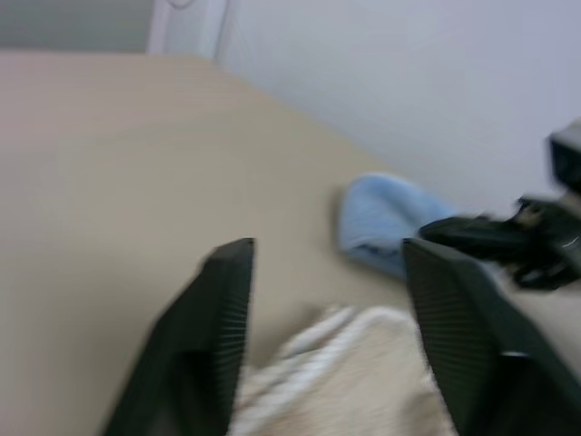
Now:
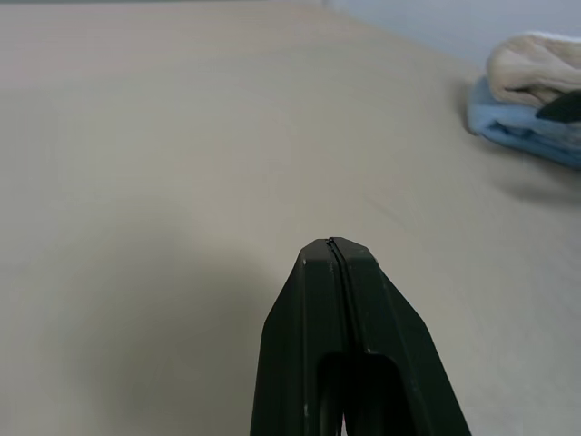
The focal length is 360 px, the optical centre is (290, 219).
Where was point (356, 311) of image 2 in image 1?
on the gripper
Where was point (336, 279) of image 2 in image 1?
on the gripper
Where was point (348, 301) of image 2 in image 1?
on the gripper
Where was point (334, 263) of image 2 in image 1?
on the gripper
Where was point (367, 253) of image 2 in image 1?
on the gripper
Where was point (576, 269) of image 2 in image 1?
out of view
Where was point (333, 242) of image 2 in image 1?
on the gripper
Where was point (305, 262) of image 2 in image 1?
on the gripper
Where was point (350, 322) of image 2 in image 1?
on the gripper
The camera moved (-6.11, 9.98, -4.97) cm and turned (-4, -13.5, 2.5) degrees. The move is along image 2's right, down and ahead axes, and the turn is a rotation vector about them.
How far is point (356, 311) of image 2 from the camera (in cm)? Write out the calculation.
Same point in image 1: it moves with the camera, so can't triangulate
Depth by eye ≈ 6.4 cm
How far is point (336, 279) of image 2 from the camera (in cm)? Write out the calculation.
Same point in image 1: it moves with the camera, so can't triangulate
Depth by eye ≈ 7.1 cm
